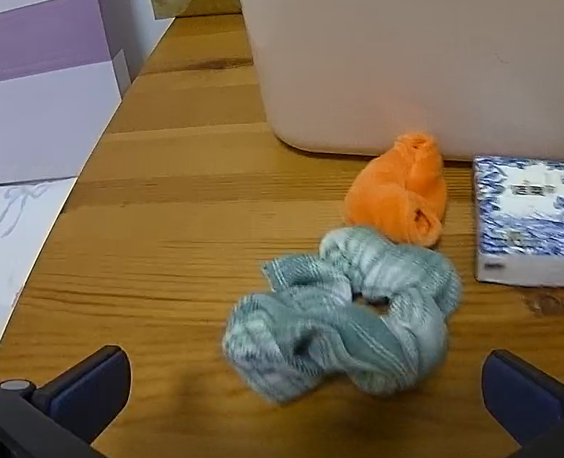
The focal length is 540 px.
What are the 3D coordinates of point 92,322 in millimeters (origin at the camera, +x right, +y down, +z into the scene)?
(-84, 41, 226)

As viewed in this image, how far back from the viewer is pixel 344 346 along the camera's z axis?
0.145 meters

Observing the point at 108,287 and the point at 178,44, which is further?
the point at 178,44

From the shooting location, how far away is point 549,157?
0.247 m

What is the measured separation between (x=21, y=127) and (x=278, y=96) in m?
0.571

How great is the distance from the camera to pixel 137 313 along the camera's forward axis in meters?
0.228

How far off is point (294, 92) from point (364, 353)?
0.152 metres

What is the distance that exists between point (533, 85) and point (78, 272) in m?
0.232

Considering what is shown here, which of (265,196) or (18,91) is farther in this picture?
(18,91)

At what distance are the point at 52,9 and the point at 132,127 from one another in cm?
37.5

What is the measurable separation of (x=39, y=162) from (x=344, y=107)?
612 mm

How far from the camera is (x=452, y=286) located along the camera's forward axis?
196mm

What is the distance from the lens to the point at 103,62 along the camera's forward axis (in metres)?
0.629

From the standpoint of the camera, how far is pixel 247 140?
310 millimetres

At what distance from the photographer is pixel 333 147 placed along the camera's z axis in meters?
0.277

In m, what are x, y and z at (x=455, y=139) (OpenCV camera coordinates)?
(0.085, -0.044, 0.252)

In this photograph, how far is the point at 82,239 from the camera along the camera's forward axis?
0.266 m

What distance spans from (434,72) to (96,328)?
0.187 m

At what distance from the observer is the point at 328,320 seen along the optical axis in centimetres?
14.8

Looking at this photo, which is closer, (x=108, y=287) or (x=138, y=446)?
(x=138, y=446)

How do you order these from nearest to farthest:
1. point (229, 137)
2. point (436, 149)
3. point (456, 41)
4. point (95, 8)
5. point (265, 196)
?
point (456, 41), point (436, 149), point (265, 196), point (229, 137), point (95, 8)

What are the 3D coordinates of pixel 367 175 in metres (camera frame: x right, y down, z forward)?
(0.037, -0.024, 0.234)

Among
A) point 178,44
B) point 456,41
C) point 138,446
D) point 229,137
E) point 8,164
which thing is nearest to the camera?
point 138,446
